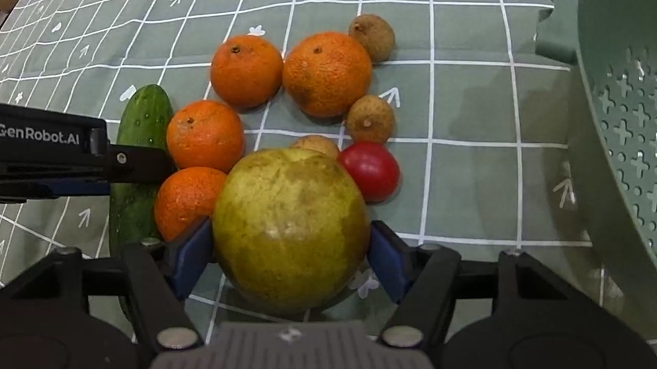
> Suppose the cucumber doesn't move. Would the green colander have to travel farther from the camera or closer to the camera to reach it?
Farther
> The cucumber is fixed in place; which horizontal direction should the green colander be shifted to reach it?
Left
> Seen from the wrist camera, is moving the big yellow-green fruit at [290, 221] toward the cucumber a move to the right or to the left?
Left
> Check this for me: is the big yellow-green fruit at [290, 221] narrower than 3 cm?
Nope
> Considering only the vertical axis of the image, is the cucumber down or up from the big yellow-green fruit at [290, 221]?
Up
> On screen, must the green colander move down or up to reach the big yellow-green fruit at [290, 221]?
Down
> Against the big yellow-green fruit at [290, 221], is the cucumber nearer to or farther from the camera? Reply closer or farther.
Farther
